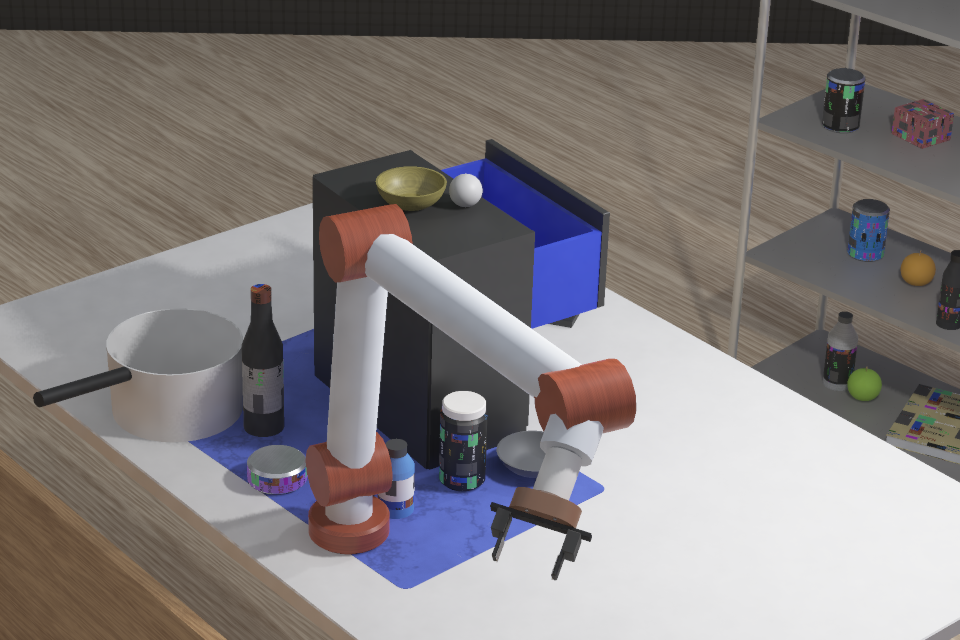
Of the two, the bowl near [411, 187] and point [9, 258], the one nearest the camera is the bowl near [411, 187].
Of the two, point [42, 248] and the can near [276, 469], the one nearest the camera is the can near [276, 469].
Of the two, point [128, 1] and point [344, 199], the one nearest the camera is point [344, 199].
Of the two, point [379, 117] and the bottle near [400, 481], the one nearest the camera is the bottle near [400, 481].
